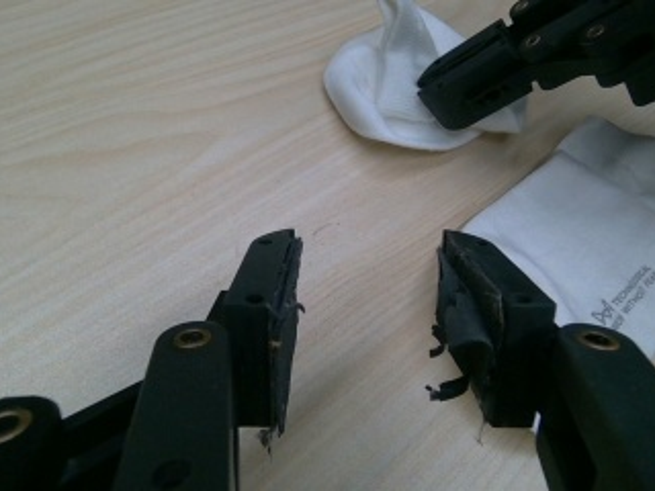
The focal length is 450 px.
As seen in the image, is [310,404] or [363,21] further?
[363,21]

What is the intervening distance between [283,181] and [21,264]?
0.298ft

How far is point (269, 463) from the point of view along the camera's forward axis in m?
0.12

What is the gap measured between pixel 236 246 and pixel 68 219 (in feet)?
0.18

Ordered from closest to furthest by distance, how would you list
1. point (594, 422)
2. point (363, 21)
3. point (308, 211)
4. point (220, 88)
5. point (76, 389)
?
point (594, 422) → point (76, 389) → point (308, 211) → point (220, 88) → point (363, 21)

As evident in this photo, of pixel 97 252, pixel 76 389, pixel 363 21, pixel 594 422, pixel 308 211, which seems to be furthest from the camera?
pixel 363 21

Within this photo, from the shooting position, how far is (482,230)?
17.3 cm

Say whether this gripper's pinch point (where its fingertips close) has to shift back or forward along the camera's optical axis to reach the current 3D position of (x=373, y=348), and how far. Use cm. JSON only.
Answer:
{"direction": "forward", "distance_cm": 3.1}

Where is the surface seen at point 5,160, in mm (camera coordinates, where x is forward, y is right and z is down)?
(154, -112, -30)

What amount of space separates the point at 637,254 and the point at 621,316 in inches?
1.34

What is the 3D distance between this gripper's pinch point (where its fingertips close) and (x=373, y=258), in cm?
4.9

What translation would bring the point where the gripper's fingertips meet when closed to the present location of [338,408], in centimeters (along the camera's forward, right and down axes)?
(1.9, -0.7, 4.1)

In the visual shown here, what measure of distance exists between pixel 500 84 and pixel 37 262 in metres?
0.17

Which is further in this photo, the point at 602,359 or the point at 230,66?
the point at 230,66

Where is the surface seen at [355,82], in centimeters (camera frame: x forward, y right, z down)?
(19.0, 1.2, -7.0)

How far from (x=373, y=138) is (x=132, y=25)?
124 millimetres

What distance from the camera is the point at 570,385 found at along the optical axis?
0.06 metres

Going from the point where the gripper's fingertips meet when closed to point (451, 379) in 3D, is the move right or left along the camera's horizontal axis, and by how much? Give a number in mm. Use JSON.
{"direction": "right", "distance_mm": 30}

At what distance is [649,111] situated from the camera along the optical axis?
25.4cm

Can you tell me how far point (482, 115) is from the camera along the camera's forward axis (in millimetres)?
182

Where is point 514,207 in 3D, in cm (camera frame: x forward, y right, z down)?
(18.5, 7.8, -1.6)

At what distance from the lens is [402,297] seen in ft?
0.51

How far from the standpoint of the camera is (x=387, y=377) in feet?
0.46

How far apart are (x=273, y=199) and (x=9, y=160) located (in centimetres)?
9.2

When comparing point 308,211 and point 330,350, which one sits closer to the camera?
point 330,350

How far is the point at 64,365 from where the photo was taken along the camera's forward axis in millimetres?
124

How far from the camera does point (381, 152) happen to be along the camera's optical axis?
193 millimetres
